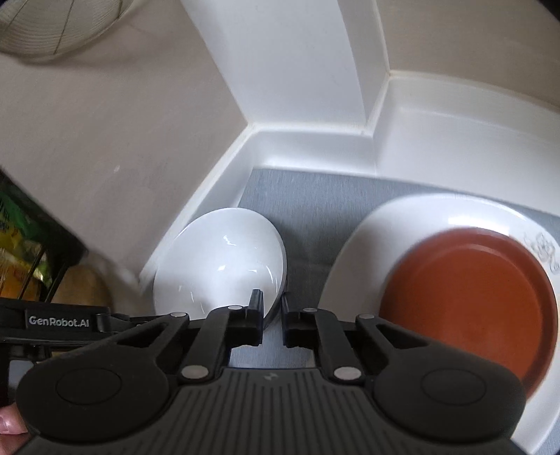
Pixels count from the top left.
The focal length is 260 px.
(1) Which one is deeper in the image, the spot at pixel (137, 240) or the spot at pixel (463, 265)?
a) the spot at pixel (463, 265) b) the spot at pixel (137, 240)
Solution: b) the spot at pixel (137, 240)
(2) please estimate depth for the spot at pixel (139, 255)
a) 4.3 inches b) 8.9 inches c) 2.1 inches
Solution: b) 8.9 inches
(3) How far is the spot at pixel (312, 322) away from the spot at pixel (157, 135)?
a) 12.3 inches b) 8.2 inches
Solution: b) 8.2 inches
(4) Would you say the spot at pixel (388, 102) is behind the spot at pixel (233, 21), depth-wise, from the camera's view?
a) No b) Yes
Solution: b) Yes
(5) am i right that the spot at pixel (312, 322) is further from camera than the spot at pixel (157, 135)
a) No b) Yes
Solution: a) No
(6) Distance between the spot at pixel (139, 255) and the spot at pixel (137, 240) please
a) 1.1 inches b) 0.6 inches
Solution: b) 0.6 inches
